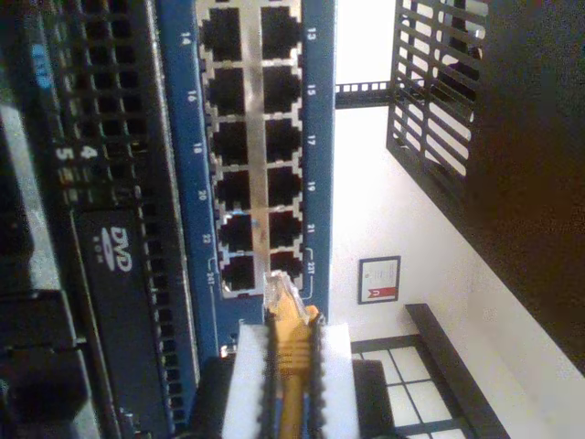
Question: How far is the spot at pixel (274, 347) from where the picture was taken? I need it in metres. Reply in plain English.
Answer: The distance from the camera to the spot at pixel (274, 347) is 0.126 m.

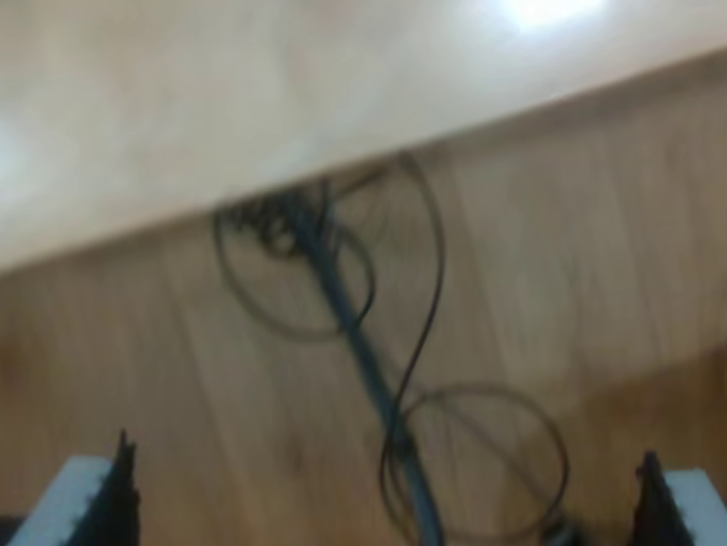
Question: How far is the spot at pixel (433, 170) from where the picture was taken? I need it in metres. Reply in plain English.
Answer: The distance from the camera to the spot at pixel (433, 170) is 0.886 m.

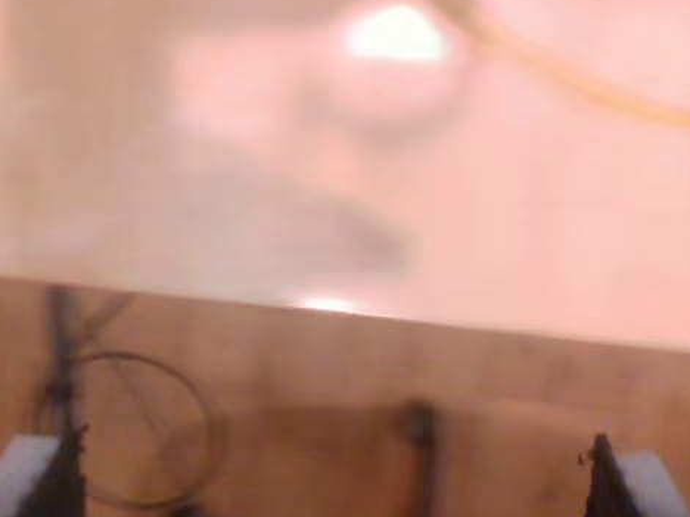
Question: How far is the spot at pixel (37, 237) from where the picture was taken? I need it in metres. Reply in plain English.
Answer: The distance from the camera to the spot at pixel (37, 237) is 0.350 m.

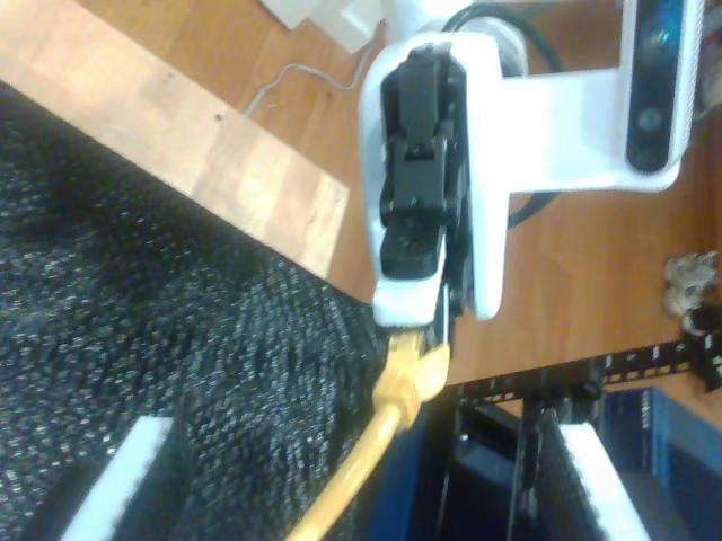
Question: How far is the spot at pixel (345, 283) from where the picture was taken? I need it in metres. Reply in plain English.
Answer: The distance from the camera to the spot at pixel (345, 283) is 2.074 m.

